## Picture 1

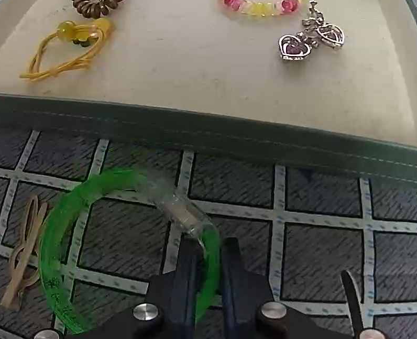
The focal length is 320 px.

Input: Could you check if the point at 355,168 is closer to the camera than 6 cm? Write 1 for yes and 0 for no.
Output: 0
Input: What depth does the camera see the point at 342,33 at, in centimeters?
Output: 17.9
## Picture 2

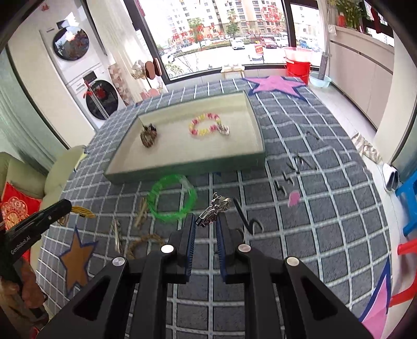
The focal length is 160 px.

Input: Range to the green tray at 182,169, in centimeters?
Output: 24.1
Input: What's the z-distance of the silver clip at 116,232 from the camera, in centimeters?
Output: 21.9
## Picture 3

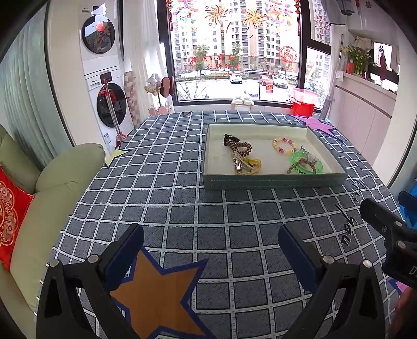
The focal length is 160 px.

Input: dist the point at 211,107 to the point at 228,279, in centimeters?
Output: 205.4
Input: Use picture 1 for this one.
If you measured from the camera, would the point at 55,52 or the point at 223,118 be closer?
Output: point at 223,118
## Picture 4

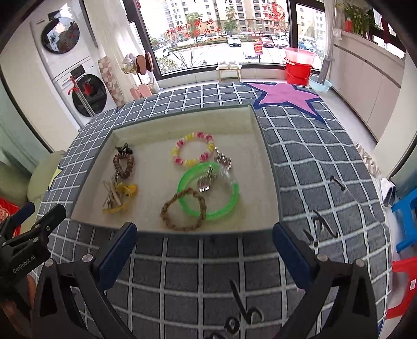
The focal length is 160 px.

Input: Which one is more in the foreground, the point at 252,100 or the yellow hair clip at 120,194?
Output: yellow hair clip at 120,194
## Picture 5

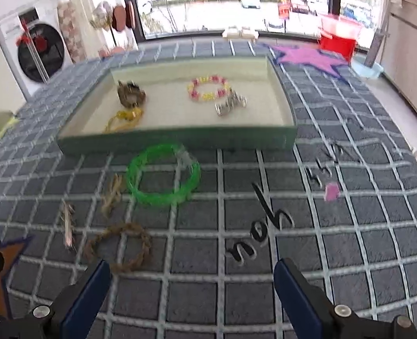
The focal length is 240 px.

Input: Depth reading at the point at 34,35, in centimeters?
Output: 119.9
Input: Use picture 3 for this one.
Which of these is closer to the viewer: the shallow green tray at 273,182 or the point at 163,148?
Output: shallow green tray at 273,182
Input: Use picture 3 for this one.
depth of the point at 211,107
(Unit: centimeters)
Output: 195.5
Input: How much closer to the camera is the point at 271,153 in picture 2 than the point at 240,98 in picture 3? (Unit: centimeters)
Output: 149.2
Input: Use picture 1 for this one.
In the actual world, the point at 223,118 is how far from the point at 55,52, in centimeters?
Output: 13.4
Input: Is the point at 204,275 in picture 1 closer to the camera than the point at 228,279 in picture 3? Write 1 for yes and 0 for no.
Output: 1
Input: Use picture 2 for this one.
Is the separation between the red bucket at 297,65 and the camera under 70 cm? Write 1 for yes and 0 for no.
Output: 0
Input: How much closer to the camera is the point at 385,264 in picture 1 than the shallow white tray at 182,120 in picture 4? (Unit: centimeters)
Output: 15.0
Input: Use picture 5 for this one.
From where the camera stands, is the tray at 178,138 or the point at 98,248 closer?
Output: point at 98,248
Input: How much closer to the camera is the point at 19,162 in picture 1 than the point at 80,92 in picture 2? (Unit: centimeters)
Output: 90.0
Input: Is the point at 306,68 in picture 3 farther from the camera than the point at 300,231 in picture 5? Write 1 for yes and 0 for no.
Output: 1
